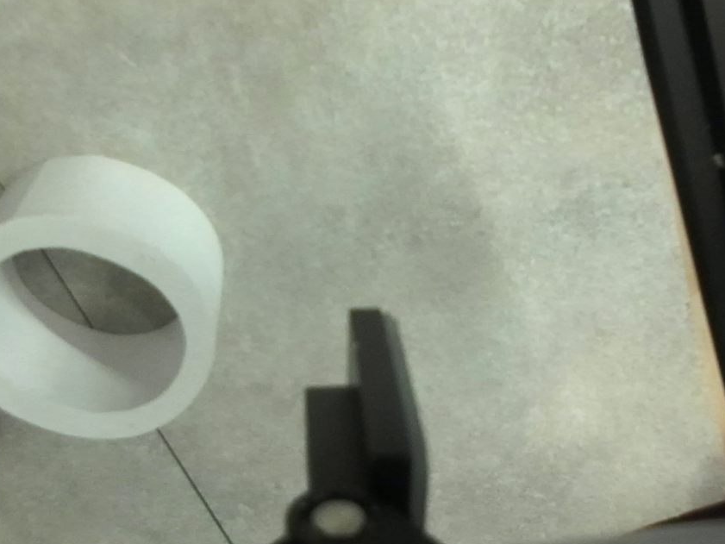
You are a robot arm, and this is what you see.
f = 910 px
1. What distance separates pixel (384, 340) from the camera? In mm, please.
approx. 138 mm
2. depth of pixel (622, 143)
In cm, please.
approx. 25.3 cm
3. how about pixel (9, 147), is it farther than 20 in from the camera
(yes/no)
no
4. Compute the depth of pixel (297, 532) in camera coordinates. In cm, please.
approx. 10.6 cm
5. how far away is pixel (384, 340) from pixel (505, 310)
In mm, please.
approx. 141 mm
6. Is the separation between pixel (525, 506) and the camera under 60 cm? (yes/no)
yes
